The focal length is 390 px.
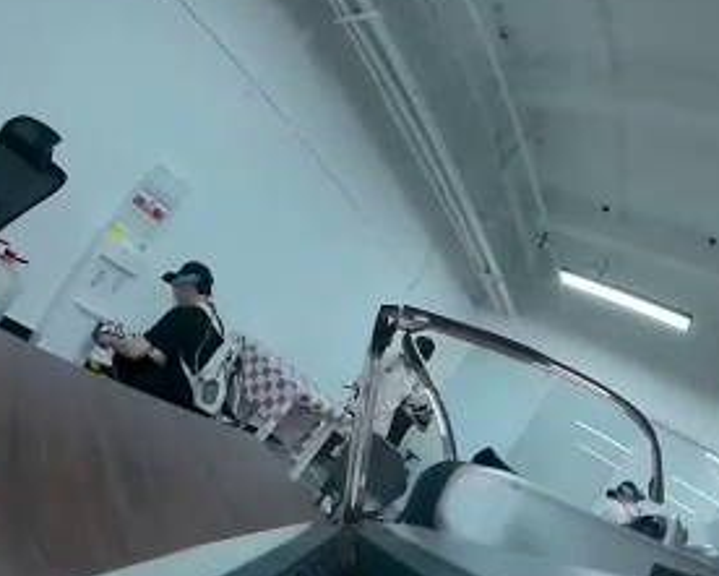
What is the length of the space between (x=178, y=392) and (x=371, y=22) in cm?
235.3

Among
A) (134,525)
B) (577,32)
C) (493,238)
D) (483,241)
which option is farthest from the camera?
(493,238)

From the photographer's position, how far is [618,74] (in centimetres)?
247.8

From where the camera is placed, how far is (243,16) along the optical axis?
219.8cm

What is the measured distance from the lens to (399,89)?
2.619m

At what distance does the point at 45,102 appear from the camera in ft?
5.355

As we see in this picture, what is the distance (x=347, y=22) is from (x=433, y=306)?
2.958 m

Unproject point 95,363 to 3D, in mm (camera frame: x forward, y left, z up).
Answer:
(2163, 1672, -453)

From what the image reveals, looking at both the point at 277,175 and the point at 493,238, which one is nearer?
the point at 277,175

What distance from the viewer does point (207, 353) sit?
1.847 m

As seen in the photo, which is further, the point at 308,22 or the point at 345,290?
the point at 345,290

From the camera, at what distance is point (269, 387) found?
2.246 m

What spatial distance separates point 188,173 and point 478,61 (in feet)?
7.994

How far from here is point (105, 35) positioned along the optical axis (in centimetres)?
172.4

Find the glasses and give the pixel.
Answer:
(522,355)

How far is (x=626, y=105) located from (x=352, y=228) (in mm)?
2340

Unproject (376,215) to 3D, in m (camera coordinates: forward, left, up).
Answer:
(3.423, -0.148, 0.638)

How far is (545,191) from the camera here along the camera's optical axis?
159.87 inches
